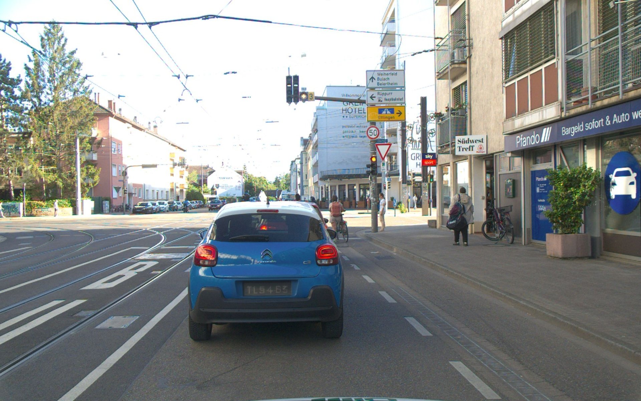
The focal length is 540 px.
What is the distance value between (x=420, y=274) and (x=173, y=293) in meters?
4.94

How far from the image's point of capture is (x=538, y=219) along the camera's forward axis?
14.4 metres

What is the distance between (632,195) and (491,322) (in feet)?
18.9

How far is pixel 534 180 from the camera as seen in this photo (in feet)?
47.9

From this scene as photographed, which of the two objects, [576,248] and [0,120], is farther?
[0,120]

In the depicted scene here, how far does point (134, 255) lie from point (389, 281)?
7.79 m

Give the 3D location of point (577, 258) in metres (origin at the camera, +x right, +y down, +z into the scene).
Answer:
(5.29, 1.22, 11.35)

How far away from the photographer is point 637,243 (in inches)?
409

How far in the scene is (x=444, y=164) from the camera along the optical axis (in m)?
22.6

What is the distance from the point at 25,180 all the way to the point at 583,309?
2860 inches

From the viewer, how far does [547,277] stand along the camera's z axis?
9.15m

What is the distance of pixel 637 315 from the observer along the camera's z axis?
635 centimetres

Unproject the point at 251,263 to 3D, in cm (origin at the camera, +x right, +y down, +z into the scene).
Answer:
(-76, 65, 555)

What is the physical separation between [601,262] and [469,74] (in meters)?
10.0

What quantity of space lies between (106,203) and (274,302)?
65.7 m

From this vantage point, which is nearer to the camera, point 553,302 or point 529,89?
point 553,302

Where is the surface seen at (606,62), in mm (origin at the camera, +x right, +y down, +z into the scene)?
(5961, -2722, 11456)

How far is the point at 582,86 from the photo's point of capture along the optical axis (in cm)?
1110

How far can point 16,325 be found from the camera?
6579mm

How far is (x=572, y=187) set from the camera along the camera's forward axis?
451 inches

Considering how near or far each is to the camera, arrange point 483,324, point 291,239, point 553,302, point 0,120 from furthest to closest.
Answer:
point 0,120 → point 553,302 → point 483,324 → point 291,239

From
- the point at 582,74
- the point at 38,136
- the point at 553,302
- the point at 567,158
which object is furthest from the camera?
the point at 38,136

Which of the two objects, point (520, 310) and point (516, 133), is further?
point (516, 133)
